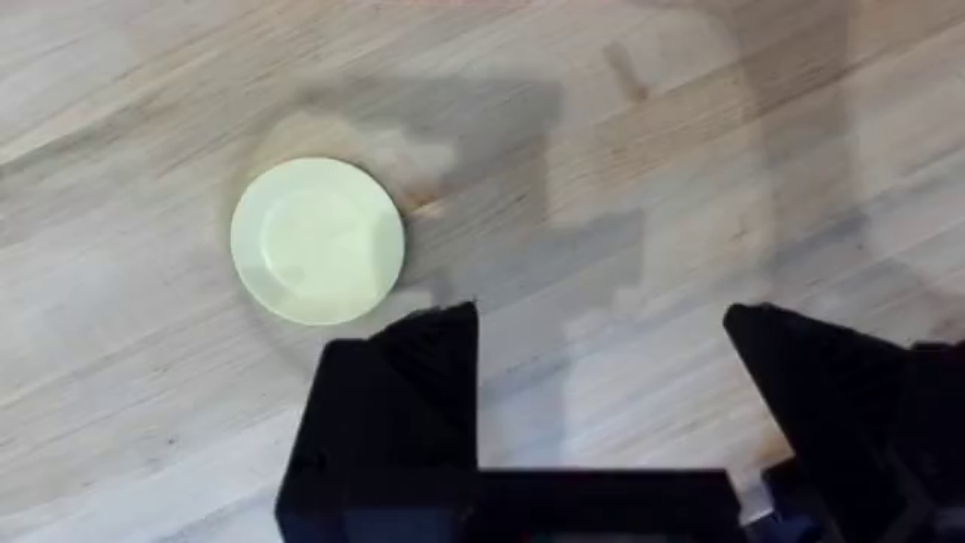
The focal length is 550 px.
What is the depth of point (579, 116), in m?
0.384
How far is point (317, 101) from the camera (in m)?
0.364
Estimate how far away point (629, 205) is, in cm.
40.1
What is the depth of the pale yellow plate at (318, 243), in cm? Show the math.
True size ~ 11.7 cm
Opposite edges: (229, 241), (404, 241)
Size in the image = 404 - 229 = 175 px
Depth = focal length * true size / size in the image = 550 * 11.7 / 175 = 36.8 cm
